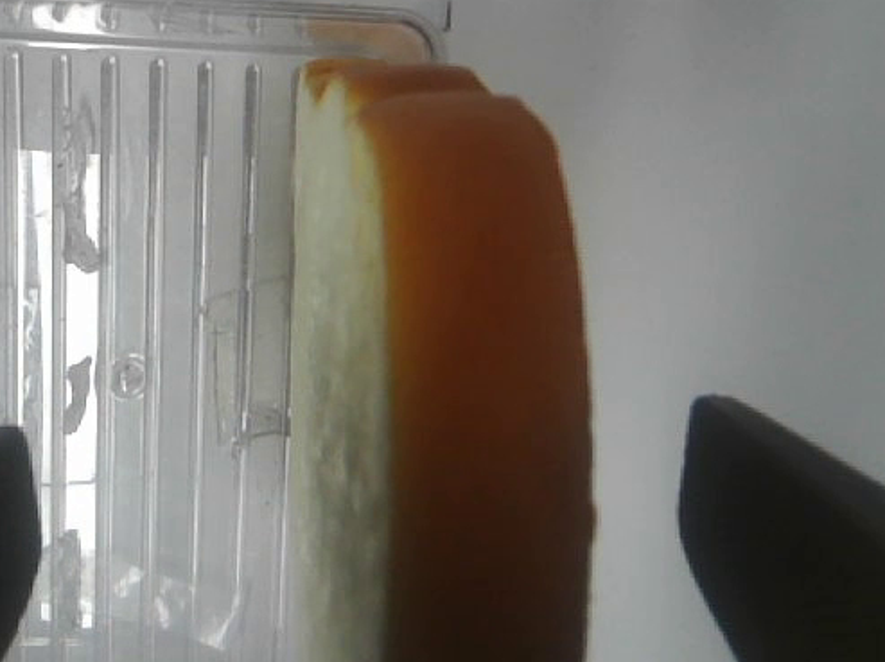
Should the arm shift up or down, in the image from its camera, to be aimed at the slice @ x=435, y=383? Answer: Up.
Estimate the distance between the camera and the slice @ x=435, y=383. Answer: 82 mm.
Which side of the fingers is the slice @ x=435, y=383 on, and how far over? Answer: Right by 7 mm.
